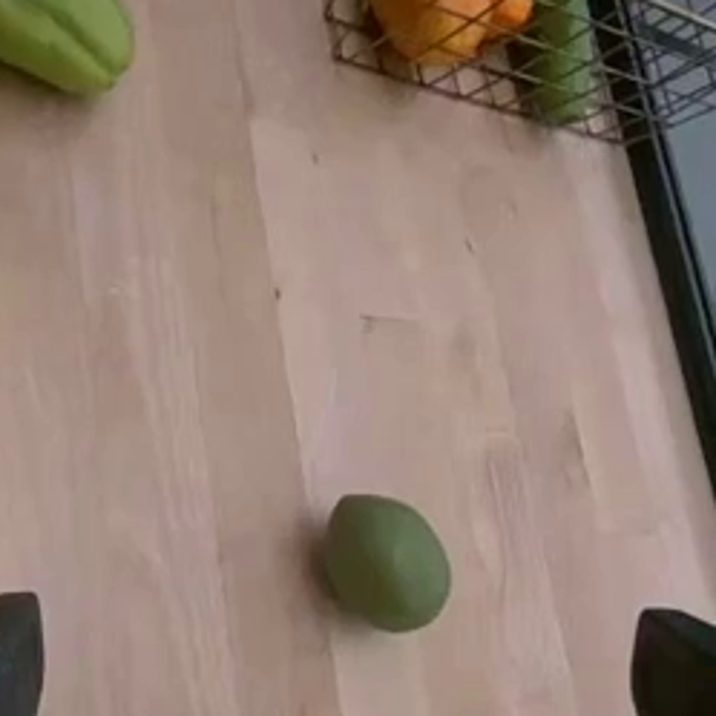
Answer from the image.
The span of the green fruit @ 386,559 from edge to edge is 4.9 centimetres.
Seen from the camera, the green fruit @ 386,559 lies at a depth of 37.0 centimetres.
